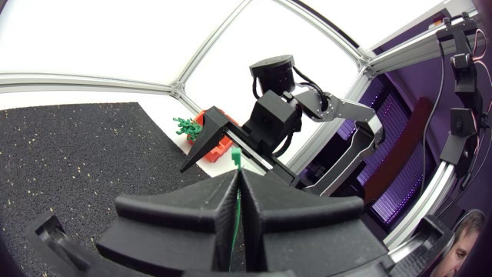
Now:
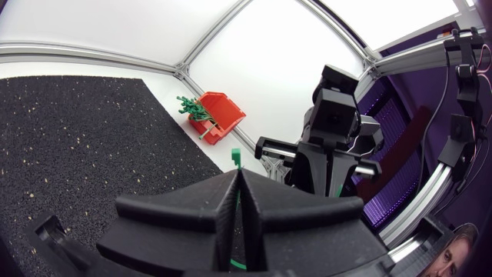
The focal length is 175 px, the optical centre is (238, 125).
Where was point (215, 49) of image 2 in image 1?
[209, 65]
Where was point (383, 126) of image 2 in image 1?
[385, 122]
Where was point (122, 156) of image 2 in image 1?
[123, 182]
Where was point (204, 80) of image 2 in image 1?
[199, 97]
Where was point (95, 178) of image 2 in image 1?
[98, 205]
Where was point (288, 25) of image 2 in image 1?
[279, 33]
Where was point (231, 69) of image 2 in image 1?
[226, 84]
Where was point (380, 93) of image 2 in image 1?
[379, 90]
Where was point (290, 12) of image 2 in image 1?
[279, 21]
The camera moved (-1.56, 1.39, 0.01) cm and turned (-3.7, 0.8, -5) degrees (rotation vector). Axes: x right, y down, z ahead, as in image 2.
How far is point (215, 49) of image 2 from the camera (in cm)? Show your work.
Same point in image 1: (209, 65)
Lens distortion: too large to triangulate
Depth by eye: about 84.5 cm
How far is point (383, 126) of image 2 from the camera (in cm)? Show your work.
Same point in image 1: (385, 122)
Lens distortion: too large to triangulate
Depth by eye: about 212.9 cm
